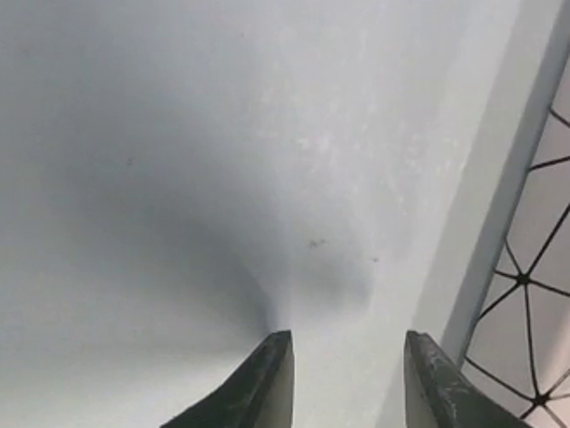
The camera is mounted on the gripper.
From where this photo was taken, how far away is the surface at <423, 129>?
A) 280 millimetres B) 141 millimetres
B)

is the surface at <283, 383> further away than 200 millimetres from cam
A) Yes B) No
B)

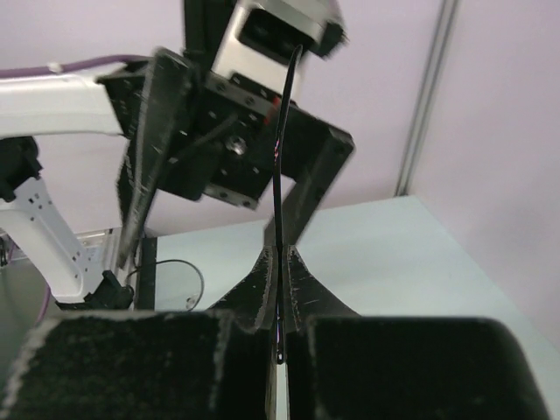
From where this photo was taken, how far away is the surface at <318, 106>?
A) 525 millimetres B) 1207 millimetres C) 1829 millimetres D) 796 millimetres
D)

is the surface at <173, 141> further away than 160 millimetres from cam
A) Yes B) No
A)

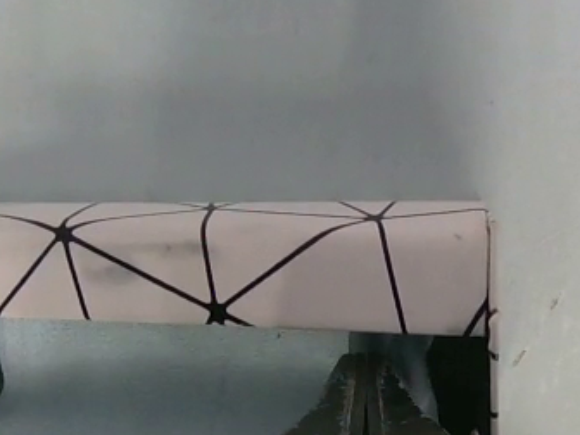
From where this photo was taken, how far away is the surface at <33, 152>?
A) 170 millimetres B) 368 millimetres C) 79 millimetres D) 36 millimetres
A)

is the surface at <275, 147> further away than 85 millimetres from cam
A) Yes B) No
A)

